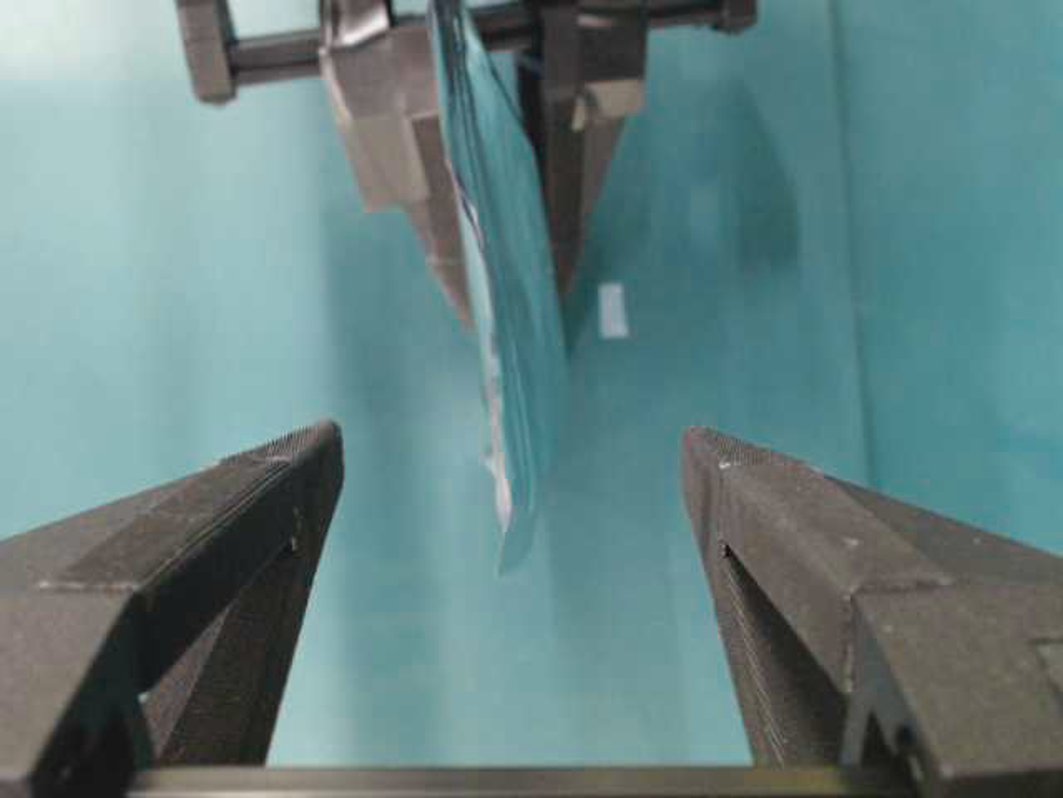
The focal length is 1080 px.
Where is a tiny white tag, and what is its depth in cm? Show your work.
Location: (613, 308)
Endpoints: (613, 283), (613, 338)
Size in the image = 338 - 283 = 55 px
Physical size ≈ 1.9 cm
Distance from the camera = focal length * physical size / size in the image = 1080 * 1.9 / 55 = 37.3 cm
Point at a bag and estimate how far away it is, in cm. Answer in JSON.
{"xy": [507, 300], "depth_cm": 22.4}
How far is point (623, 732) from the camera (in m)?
0.37
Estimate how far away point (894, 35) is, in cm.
37.7
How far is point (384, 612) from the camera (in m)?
0.36
